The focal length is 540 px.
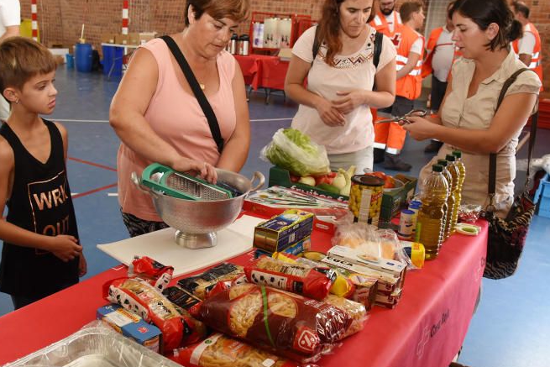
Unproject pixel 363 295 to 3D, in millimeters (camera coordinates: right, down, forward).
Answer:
(230, 293, 1416)

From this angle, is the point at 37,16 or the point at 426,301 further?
the point at 37,16

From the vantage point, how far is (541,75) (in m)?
8.77

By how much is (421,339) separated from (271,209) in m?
0.76

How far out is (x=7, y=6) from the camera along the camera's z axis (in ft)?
15.2

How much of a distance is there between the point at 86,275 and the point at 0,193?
68.2 inches

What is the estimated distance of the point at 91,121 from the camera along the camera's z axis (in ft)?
25.2

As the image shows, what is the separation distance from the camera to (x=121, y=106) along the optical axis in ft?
6.15

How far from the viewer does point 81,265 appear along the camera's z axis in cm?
220

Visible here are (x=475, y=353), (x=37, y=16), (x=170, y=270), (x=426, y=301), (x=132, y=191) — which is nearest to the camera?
(x=170, y=270)

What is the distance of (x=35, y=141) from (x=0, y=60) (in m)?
0.31

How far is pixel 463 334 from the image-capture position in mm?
2128

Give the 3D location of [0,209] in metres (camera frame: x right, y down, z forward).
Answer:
(-0.94, 0.09, 1.80)

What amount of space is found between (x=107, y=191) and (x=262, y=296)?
161 inches

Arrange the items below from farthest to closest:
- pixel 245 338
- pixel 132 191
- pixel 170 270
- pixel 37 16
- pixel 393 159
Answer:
pixel 37 16 → pixel 393 159 → pixel 132 191 → pixel 170 270 → pixel 245 338

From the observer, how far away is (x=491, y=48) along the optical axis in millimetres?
2378

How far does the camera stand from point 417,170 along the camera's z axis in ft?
21.5

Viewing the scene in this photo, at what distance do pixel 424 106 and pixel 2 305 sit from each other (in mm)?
9237

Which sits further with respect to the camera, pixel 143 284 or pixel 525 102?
pixel 525 102

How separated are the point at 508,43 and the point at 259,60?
8.09 metres

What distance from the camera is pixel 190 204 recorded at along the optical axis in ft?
4.97

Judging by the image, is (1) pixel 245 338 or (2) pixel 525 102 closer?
(1) pixel 245 338

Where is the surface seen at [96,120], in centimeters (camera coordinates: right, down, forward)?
(-263, -92, 778)
